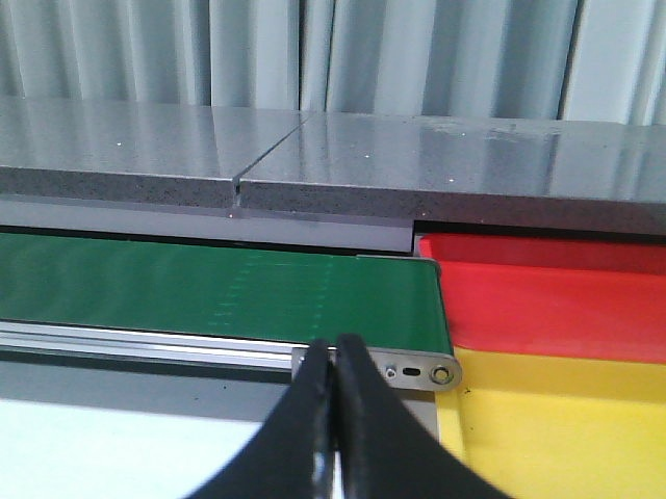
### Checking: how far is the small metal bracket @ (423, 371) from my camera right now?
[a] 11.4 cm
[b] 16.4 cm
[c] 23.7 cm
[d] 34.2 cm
d

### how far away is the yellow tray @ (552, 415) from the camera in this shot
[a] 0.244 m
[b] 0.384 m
b

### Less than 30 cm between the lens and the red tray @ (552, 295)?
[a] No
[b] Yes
a

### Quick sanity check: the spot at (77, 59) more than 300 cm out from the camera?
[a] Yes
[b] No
b

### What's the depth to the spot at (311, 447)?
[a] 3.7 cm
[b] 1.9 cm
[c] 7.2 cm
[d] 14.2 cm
c

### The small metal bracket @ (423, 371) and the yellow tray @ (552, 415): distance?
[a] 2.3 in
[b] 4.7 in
b

